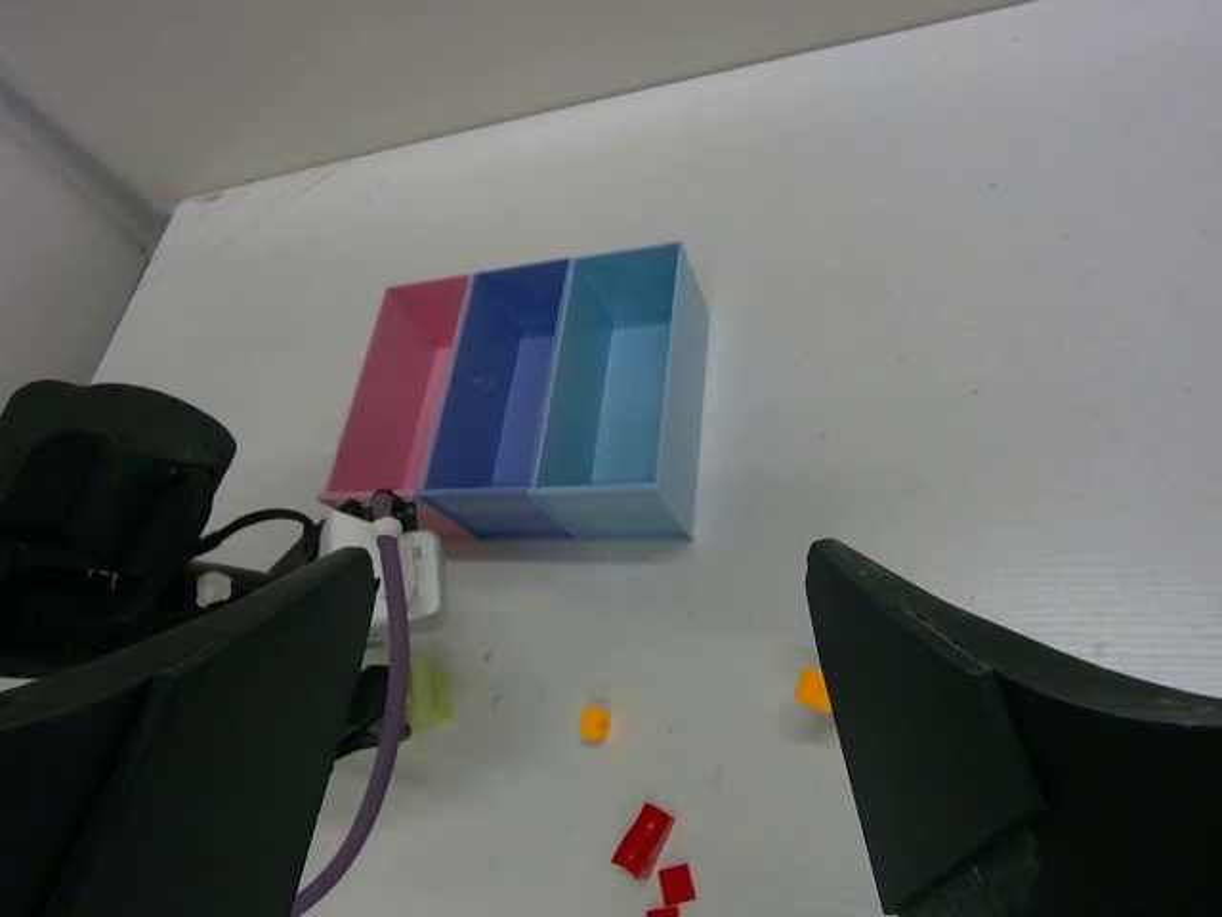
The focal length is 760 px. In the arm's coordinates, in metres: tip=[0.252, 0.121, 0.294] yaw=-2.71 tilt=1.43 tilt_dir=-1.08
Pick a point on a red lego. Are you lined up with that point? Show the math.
Red lego: at (638, 851)
Spot straight below the gripper: (809, 772)
Offset right in the image ≈ -0.085 m
Offset up in the image ≈ -0.032 m
Image right, in the arm's axes = (cos(yaw), sin(yaw)) = (cos(-2.71), sin(-2.71)) = (-0.908, -0.418)
Image up, in the arm's axes = (-sin(yaw), cos(yaw)) = (0.418, -0.908)
Move = offset right * image right + offset up * image up = -0.085 * (-0.908, -0.418) + (-0.032) * (0.418, -0.908) = (0.064, 0.065) m
Target = tip + move = (0.252, 0.121) + (0.064, 0.065) = (0.316, 0.186) m
Length of the move = sqrt(0.064^2 + 0.065^2) = 0.091 m
Lined up (within 0.02 m)? 0.091 >= 0.02, so no
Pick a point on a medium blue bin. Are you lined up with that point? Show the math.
Medium blue bin: at (625, 402)
Spot straight below the gripper: (809, 772)
Offset right in the image ≈ -0.087 m
Offset up in the image ≈ 0.234 m
Image right, in the arm's axes = (cos(yaw), sin(yaw)) = (cos(-2.71), sin(-2.71)) = (-0.908, -0.418)
Image up, in the arm's axes = (-sin(yaw), cos(yaw)) = (0.418, -0.908)
Move = offset right * image right + offset up * image up = -0.087 * (-0.908, -0.418) + 0.234 * (0.418, -0.908) = (0.177, -0.176) m
Target = tip + move = (0.252, 0.121) + (0.177, -0.176) = (0.429, -0.055) m
Length of the move = sqrt(0.177^2 + (-0.176)^2) = 0.250 m
Lined up (within 0.02 m)? 0.250 >= 0.02, so no
